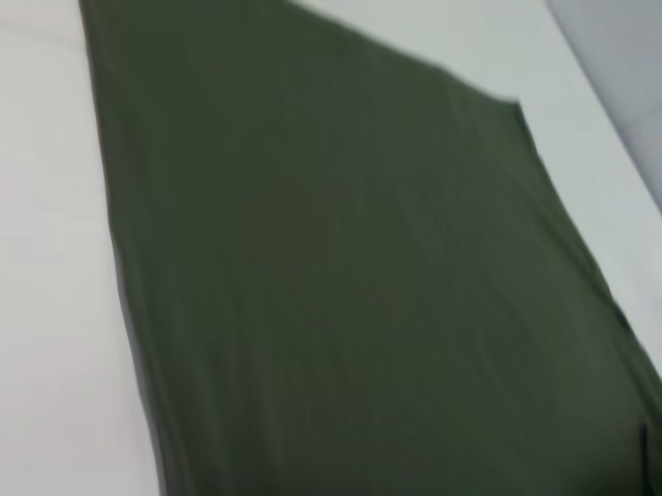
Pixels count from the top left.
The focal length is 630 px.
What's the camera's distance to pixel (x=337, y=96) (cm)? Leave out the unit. 45.7
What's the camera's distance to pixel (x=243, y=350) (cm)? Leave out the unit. 29.4
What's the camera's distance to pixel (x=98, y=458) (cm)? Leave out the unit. 24.0
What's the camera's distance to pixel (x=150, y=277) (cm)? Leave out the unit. 28.1
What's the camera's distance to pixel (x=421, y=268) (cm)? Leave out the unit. 41.6
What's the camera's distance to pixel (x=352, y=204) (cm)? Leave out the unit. 40.2
